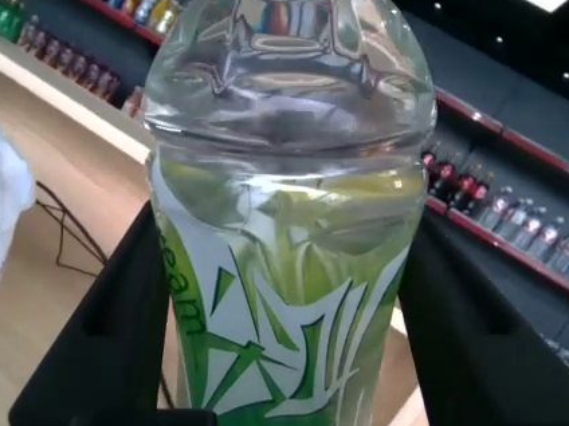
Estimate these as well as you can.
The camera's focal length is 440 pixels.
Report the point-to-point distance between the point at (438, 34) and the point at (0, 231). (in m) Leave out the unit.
2.13
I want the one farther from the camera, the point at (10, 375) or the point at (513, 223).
point at (513, 223)
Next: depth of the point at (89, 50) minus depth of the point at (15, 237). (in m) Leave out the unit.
1.47
